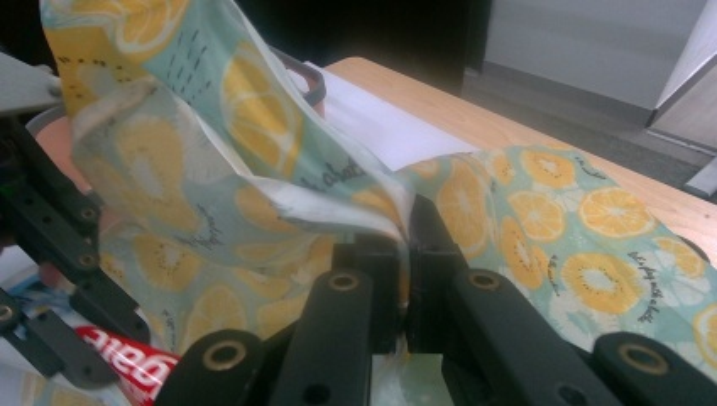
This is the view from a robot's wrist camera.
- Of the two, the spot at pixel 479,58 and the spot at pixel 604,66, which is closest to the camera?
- the spot at pixel 604,66
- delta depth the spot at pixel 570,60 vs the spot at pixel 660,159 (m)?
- ~0.24 m
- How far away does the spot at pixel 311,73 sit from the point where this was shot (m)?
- ~0.40 m
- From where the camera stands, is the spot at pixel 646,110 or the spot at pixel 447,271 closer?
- the spot at pixel 447,271
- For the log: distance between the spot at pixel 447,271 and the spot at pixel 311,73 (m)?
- ~0.36 m
